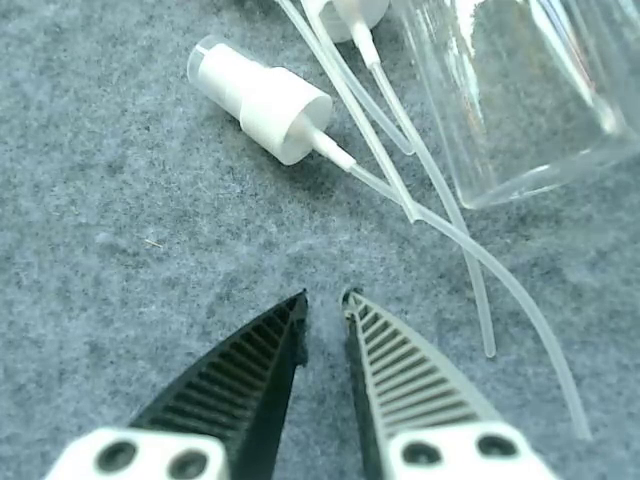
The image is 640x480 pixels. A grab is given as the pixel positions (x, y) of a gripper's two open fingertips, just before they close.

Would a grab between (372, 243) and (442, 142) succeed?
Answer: No

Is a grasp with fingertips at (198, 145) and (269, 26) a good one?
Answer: Yes

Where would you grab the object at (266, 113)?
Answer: [[238, 29], [329, 216]]

